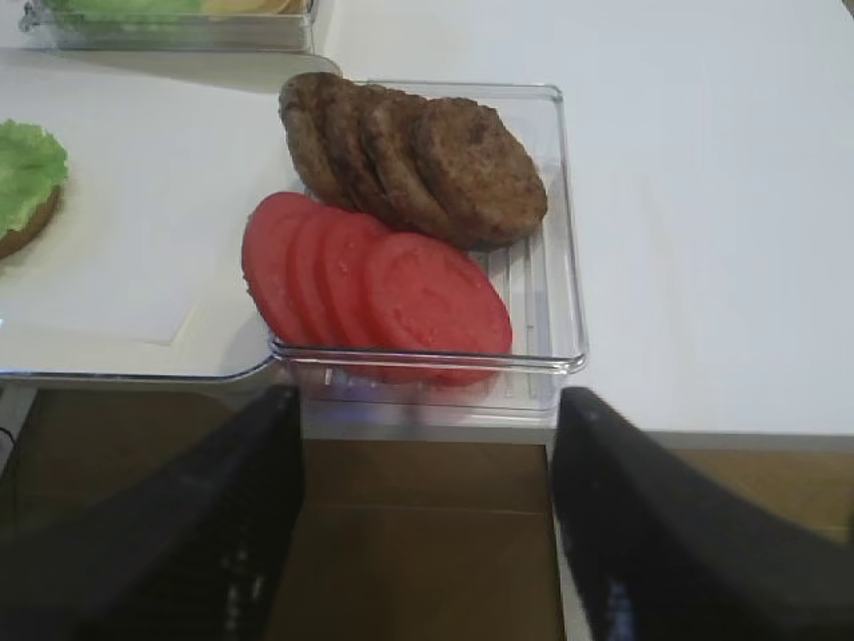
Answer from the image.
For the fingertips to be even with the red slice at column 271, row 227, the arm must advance 7 inches.
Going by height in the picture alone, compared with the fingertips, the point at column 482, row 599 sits lower.
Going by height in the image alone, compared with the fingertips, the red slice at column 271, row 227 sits higher.
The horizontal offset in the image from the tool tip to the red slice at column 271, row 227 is 3 inches to the left.
